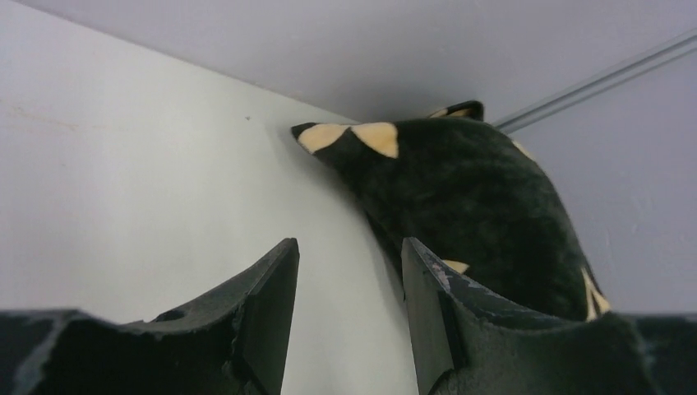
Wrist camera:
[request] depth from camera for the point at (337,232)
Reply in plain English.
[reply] The camera's distance to the point at (337,232) comes out to 43 centimetres.
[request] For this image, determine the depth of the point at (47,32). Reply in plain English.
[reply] Measured from the camera, the point at (47,32) is 26 centimetres away.
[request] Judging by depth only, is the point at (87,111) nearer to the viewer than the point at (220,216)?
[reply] Yes
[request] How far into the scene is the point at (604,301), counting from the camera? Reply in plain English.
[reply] The z-distance from the camera to the point at (604,301) is 47 centimetres.
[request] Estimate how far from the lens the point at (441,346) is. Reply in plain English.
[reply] The scene depth at the point at (441,346) is 8 centimetres.
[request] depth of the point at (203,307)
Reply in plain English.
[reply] The camera's distance to the point at (203,307) comes out to 8 centimetres.
